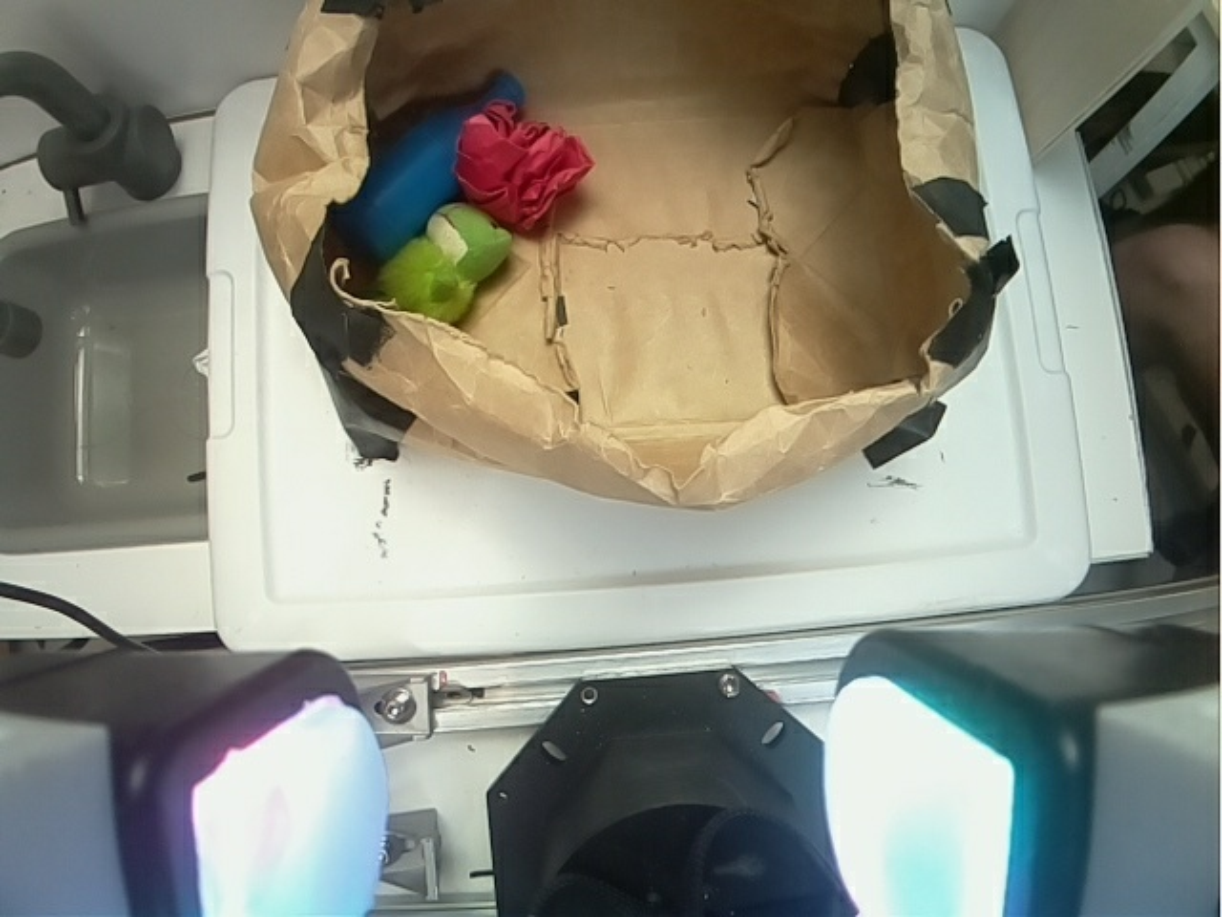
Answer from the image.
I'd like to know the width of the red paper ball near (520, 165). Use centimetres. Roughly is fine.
5

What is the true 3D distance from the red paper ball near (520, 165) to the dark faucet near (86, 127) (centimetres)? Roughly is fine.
22

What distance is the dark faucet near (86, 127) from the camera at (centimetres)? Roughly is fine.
28

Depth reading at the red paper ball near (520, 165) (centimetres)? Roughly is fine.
26

